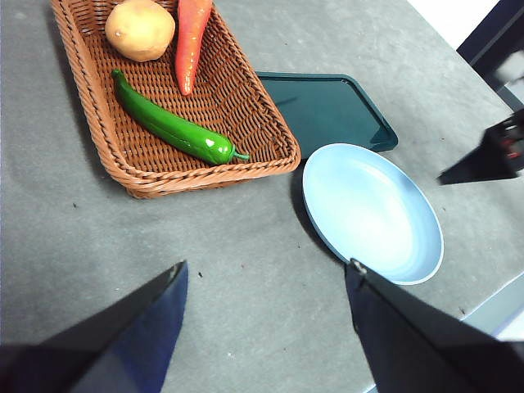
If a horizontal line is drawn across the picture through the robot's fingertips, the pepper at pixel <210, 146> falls above it.
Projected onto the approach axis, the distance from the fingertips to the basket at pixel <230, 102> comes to 33.6 centimetres.
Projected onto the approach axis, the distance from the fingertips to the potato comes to 31.2 centimetres.
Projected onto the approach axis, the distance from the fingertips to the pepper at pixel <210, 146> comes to 24.7 centimetres.
